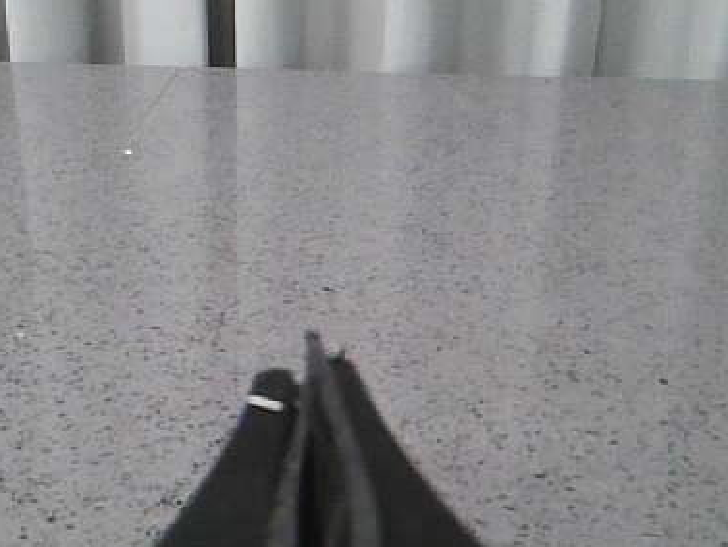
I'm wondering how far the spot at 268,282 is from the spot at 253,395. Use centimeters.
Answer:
My estimate is 27.6 centimeters.
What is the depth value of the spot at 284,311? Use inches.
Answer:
Around 14.2 inches.
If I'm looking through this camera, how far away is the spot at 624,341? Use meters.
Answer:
About 0.352 meters from the camera.
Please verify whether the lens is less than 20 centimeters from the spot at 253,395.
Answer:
yes
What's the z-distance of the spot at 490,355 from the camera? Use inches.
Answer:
Roughly 13.4 inches.
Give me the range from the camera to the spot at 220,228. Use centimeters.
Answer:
43.0 centimeters, roughly.
